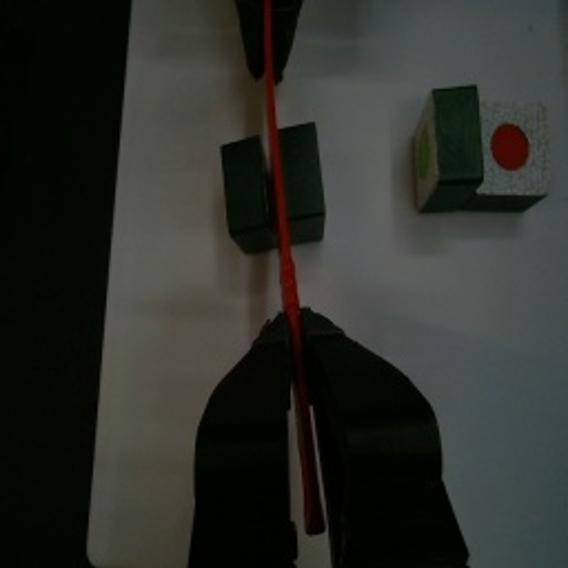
**What's the z-distance of point [529, 278] from the camera?
(1) 18.7 centimeters
(2) 8.6 centimeters**
(1) 18.7 centimeters

**How much distance separates the camera from point [480, 387]?
(1) 18.4 centimeters
(2) 4.3 centimeters
(3) 8.8 centimeters**
(1) 18.4 centimeters

**Point [549, 475]: more than 24 centimeters from the lens or not?
(1) No
(2) Yes**
(1) No

**Tell me how far into the scene point [183, 316] sits, measured from the camera.
(1) 20.5 centimeters
(2) 9.5 centimeters**
(1) 20.5 centimeters

**Point [25, 526] — depth?
(1) 11.5 centimeters
(2) 20.1 centimeters
(3) 35.1 centimeters**
(2) 20.1 centimeters

**Pick the nearer of point [307, 242] and point [242, 222].
(1) point [242, 222]
(2) point [307, 242]**
(1) point [242, 222]

